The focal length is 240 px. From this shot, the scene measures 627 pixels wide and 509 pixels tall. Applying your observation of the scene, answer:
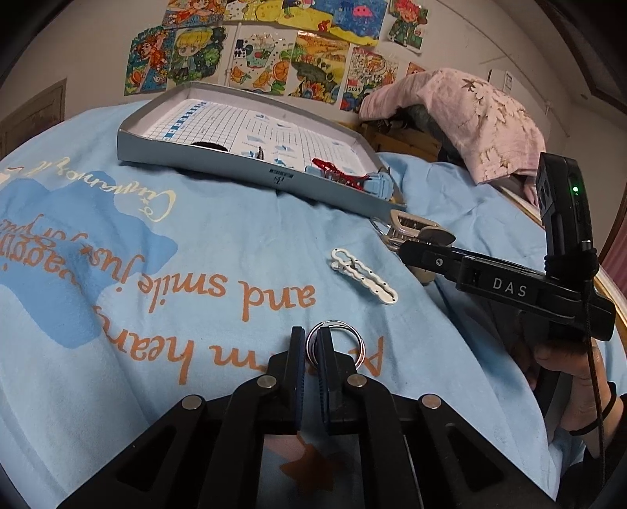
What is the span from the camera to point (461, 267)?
0.393 ft

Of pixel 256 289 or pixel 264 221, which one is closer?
pixel 256 289

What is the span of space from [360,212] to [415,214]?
0.08 meters

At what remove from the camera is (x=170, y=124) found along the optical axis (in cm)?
24.7

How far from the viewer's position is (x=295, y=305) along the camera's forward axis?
5.01 inches

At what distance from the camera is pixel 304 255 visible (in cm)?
16.6

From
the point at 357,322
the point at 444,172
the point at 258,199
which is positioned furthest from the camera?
the point at 444,172

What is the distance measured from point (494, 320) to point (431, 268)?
0.257 feet

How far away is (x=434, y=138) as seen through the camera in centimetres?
70.3

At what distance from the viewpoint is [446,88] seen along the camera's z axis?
51.2 cm

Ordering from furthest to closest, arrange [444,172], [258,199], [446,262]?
1. [444,172]
2. [258,199]
3. [446,262]

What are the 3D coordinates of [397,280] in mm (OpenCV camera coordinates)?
(56, 16, 154)

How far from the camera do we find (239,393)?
0.220 feet

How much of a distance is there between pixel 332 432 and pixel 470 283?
106 mm

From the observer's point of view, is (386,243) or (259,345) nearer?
(259,345)

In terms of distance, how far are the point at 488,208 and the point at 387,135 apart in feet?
2.56

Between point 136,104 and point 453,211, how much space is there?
0.54m

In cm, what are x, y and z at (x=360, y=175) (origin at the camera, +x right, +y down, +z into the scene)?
(7.4, -12.6, 36.6)

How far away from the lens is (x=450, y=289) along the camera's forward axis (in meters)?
0.18

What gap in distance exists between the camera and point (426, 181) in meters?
0.41

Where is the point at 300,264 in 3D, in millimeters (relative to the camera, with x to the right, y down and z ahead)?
(-8, 6, 158)

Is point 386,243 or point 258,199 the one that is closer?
point 386,243

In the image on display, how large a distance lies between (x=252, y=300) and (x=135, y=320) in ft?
0.21
